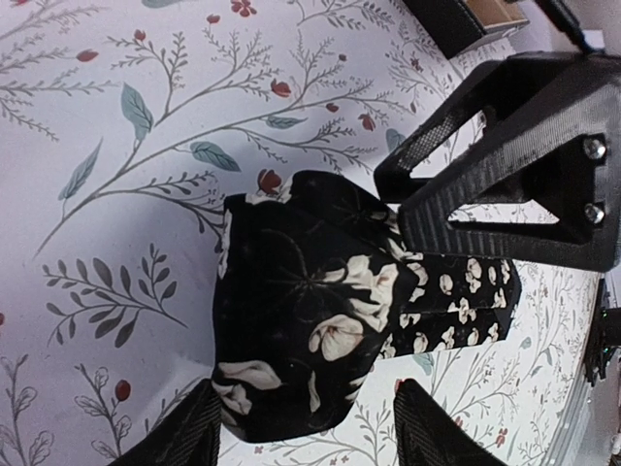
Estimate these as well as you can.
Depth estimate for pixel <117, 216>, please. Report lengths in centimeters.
10.9 cm
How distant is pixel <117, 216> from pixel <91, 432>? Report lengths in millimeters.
81 mm
